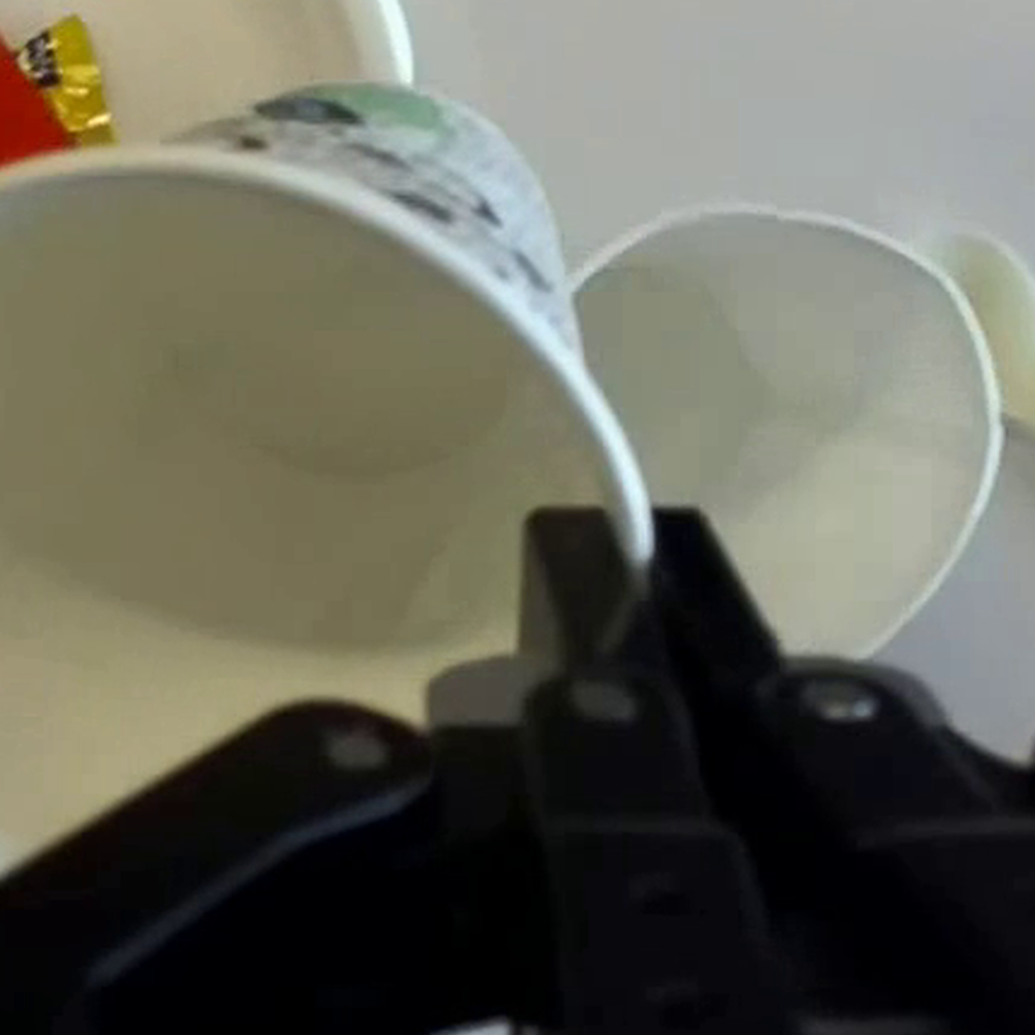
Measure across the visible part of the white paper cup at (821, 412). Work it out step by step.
Physical span: about 8.1 cm
Edges: (655, 224), (954, 563)
Span in pixels = sqrt((954 - 655)^2 + (563 - 224)^2) = 452 px
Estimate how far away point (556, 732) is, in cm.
12.4
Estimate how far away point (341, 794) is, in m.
0.115
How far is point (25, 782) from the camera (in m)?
0.209
